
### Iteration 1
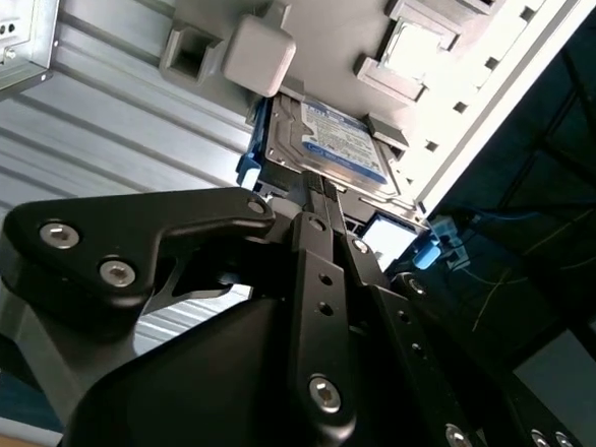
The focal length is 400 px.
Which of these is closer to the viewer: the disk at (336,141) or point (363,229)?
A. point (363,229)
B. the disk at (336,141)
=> A.
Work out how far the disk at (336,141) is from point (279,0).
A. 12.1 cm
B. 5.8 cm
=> A.
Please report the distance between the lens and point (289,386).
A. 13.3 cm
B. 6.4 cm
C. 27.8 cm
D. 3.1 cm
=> B.
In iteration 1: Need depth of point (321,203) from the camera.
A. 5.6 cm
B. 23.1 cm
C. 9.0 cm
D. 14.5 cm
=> D.
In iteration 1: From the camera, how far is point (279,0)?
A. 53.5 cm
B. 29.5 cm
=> B.

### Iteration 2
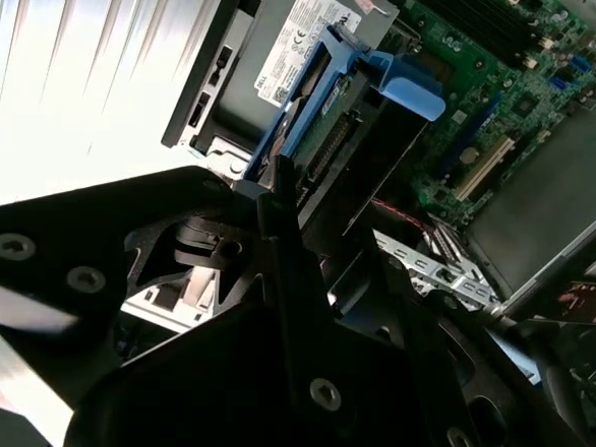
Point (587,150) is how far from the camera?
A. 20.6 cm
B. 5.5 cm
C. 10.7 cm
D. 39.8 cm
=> D.
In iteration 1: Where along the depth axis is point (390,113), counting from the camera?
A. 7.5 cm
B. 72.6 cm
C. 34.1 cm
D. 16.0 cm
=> C.
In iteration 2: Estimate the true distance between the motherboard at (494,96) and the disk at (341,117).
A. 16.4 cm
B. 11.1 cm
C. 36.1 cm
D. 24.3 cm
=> C.
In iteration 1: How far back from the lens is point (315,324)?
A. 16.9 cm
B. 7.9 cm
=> B.
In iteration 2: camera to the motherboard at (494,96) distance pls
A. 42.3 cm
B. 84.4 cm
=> A.
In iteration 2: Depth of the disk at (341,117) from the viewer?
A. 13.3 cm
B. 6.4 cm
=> A.
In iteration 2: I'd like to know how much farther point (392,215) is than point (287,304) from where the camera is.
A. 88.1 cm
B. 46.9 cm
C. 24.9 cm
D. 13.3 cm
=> C.
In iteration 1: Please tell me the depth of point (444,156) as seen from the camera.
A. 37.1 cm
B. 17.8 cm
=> A.
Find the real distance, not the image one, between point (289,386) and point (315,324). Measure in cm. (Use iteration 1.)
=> 1.7 cm
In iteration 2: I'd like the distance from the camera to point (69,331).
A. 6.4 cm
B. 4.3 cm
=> A.
